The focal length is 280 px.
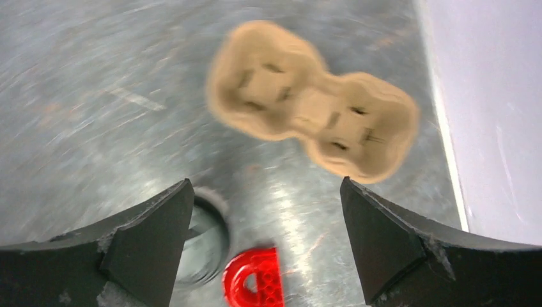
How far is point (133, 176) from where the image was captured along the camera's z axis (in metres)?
0.348

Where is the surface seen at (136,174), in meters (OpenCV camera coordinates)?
(-0.169, 0.025, 0.349)

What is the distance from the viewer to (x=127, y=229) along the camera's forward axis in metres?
0.082

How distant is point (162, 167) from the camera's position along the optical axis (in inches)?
13.79

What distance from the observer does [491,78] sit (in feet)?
1.054

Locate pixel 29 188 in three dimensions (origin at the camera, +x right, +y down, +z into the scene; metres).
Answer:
(-0.300, 0.042, 0.341)

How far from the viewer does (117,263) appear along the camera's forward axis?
3.01 inches

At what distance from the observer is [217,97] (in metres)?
0.269

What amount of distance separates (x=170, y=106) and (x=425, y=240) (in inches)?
12.99

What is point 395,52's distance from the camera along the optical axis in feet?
1.183

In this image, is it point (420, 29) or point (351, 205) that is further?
point (420, 29)

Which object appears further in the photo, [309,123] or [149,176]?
[149,176]

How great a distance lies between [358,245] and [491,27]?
1.074 ft

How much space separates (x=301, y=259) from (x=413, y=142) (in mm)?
219

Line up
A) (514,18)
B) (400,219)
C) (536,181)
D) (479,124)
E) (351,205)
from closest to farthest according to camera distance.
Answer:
(400,219) → (351,205) → (514,18) → (536,181) → (479,124)

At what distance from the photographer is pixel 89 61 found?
33.4cm

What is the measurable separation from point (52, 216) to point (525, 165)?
569 mm

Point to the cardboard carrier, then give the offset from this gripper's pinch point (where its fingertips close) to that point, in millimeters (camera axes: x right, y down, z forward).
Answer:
(313, 109), offset (46, -62, 129)
